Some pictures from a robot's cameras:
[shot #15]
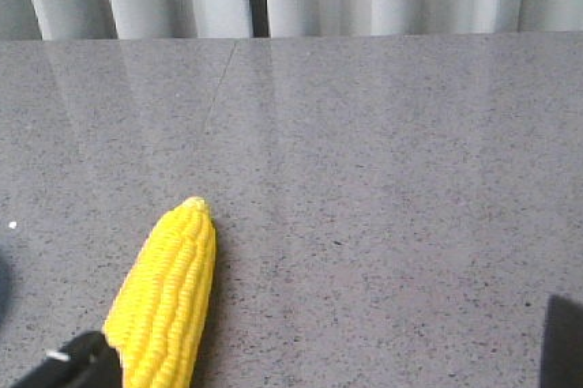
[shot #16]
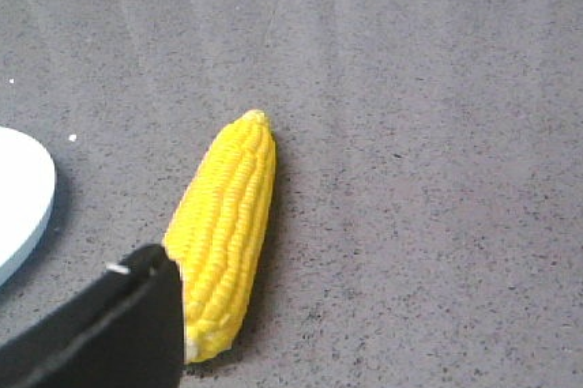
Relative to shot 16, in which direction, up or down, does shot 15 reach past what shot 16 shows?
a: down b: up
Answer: b: up
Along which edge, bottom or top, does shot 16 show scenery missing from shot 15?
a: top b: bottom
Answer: b: bottom
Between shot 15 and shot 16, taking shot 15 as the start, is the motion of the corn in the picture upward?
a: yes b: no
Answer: a: yes
